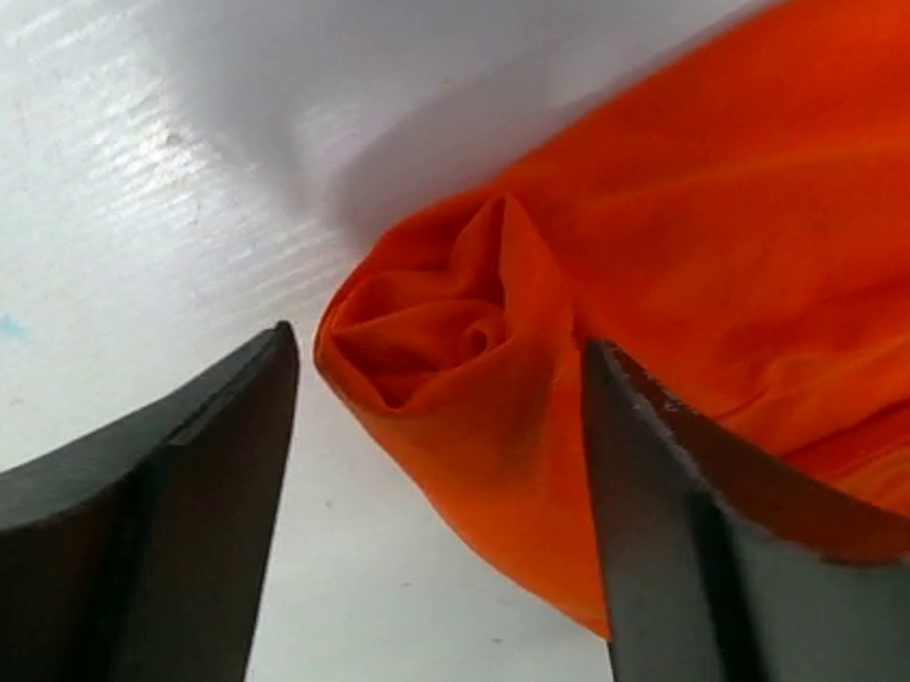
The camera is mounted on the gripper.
Sideways, where's the orange cloth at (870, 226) compared to the fingertips? No need to be exact. -> 9 cm right
Depth reading at the orange cloth? No need to be exact. -> 18 cm
